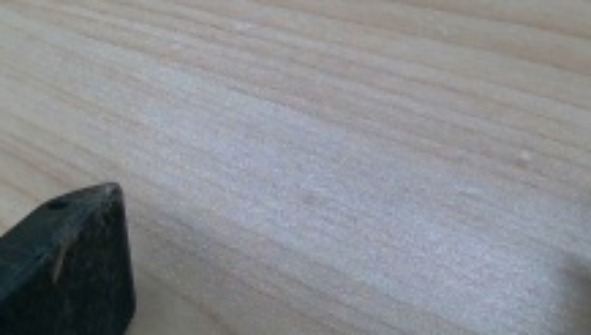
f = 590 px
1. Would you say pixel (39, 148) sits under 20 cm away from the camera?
yes
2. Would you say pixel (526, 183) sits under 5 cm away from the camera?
no
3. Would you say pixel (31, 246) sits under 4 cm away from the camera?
no
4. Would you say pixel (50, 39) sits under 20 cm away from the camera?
yes
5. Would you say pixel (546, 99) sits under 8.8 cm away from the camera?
no
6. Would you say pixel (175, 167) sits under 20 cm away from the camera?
yes
